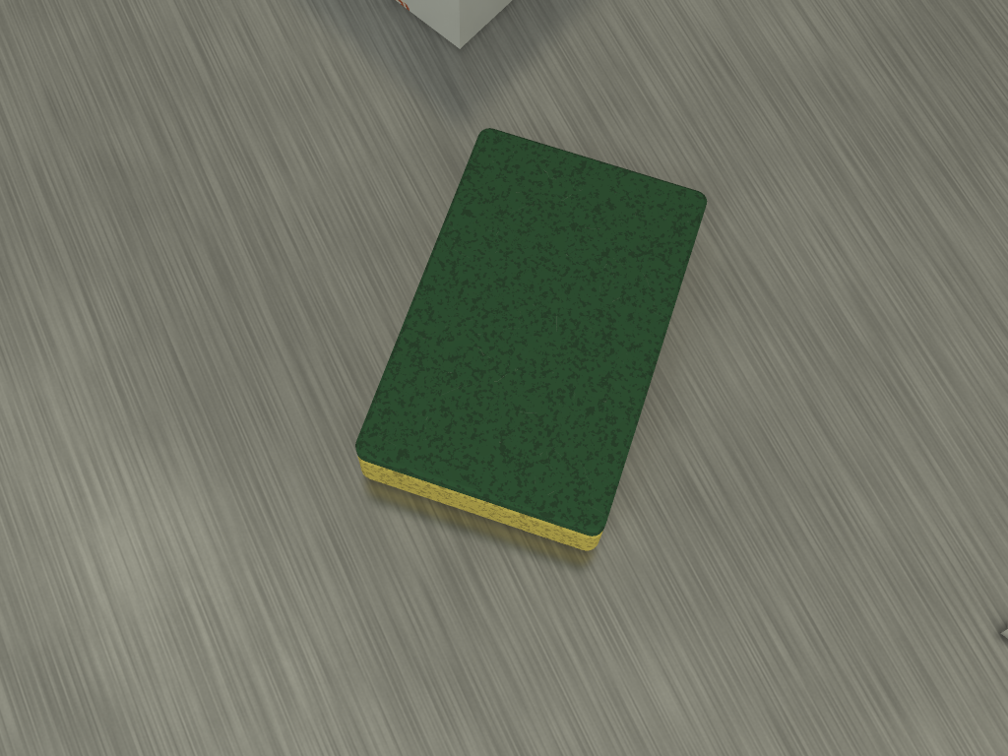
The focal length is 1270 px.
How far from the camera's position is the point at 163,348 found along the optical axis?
1.298 feet

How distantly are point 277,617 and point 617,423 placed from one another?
11.3 centimetres

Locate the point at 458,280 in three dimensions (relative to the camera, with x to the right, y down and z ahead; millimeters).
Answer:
(-14, -29, 380)

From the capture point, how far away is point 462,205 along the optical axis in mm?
389

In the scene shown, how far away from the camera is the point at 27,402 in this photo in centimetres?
38.8

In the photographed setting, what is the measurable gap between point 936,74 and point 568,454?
0.655ft

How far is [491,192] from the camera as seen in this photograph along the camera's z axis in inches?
15.38

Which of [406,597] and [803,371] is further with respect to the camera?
[803,371]

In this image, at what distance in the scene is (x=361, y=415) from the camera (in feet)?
1.28

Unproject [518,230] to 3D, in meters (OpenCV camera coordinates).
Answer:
(0.004, -0.045, 0.386)

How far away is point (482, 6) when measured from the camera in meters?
0.43

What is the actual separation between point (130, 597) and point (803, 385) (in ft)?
0.70

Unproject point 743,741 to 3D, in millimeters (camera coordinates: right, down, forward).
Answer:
(68, 103, 357)

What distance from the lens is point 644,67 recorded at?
0.44 m

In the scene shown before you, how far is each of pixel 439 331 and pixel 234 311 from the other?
2.83 inches

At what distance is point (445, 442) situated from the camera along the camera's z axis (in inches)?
14.22

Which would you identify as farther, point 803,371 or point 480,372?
point 803,371

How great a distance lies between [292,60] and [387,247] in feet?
0.26

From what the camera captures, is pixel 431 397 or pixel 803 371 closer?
pixel 431 397

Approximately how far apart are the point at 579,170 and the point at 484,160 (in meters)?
0.03

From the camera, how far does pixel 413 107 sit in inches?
16.92
